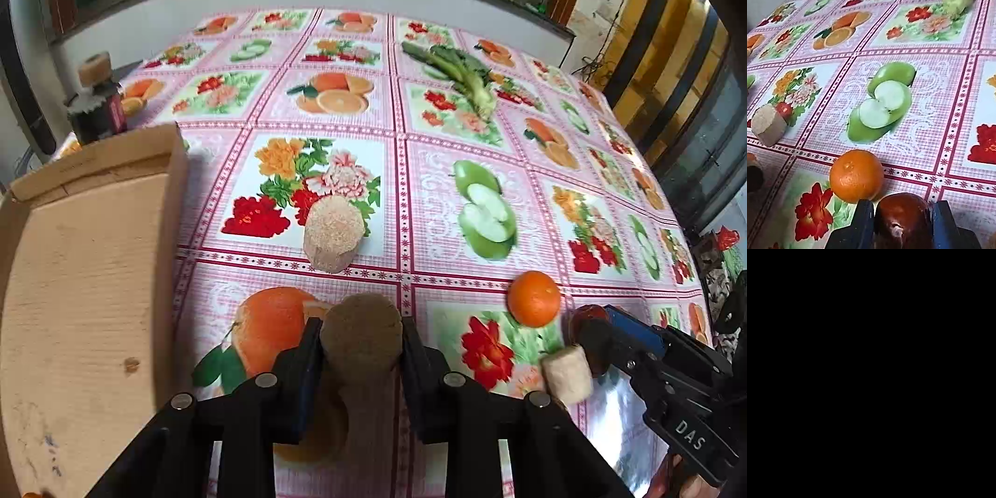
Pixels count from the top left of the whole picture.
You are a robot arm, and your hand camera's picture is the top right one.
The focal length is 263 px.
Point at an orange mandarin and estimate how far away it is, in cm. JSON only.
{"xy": [856, 175], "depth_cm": 14.8}
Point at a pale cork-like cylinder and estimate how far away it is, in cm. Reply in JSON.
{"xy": [769, 126], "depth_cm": 21.1}
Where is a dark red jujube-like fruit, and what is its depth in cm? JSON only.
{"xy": [904, 238], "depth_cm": 10.7}
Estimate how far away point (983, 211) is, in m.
0.135
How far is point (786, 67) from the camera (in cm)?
31.2
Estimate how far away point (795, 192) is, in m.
0.183
